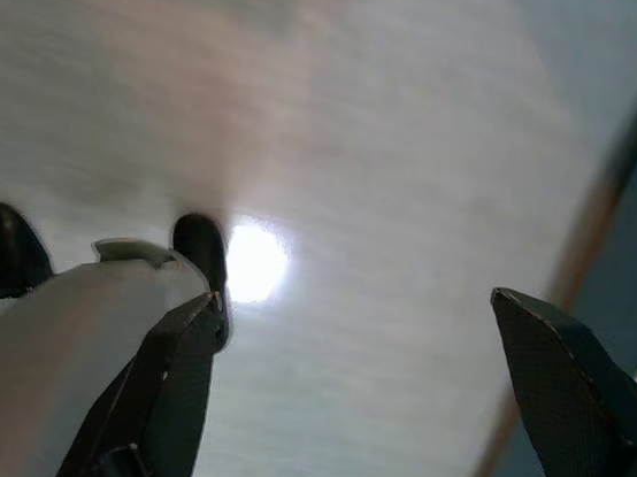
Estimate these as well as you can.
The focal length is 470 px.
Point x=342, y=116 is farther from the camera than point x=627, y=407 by 0.502 meters.
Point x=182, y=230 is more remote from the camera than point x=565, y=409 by 0.505 meters.
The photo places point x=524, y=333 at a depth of 0.099 meters.
